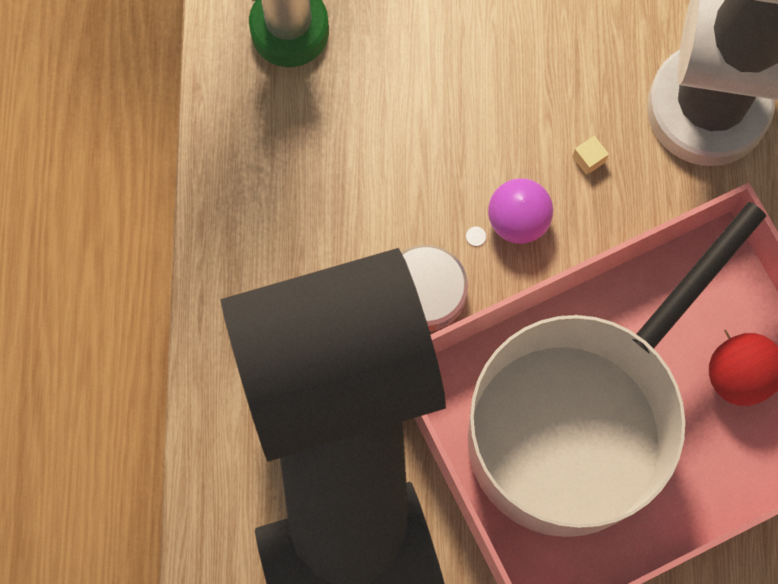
Input: How far is the ball at pixel 520,211 away from the cube at pixel 590,155?
Output: 0.11 meters
Input: If I'm looking through this camera, how far away is the coin at pixel 476,236?
Output: 1.56 meters
Input: What's the distance from my viewpoint to the ball at pixel 520,211?
Output: 1.50 meters
Input: Can you tell if the cube at pixel 590,155 is more than 0.8 meters away from the camera?
Output: Yep
